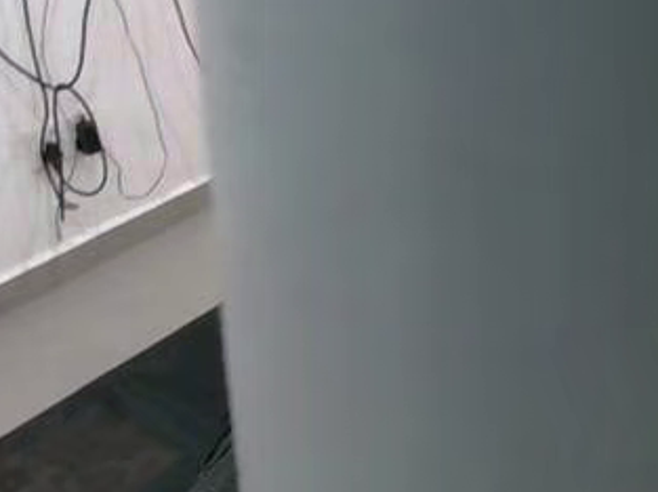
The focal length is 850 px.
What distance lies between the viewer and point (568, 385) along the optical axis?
45 mm

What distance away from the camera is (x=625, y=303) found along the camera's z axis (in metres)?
0.043

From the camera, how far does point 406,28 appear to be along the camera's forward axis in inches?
1.64

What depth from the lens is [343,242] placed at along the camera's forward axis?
0.047 metres

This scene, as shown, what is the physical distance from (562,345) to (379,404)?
1.1cm

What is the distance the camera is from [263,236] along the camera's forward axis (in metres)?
0.051

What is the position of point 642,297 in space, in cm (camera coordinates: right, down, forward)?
(1.6, 0.3, 4.3)

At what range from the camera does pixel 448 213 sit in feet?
0.144

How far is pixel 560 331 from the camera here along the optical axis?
4.4 cm

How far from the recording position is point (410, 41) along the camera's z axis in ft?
0.137

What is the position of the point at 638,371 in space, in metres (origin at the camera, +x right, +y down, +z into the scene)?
(0.017, 0.007, 0.044)

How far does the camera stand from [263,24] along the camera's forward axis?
0.047 m

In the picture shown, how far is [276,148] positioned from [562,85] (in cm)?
1.6

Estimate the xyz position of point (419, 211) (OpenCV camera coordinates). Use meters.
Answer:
(0.005, -0.002, 0.044)

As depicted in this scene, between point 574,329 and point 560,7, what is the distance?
0.016 meters

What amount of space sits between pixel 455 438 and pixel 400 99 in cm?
1.9

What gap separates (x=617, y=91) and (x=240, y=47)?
21 millimetres
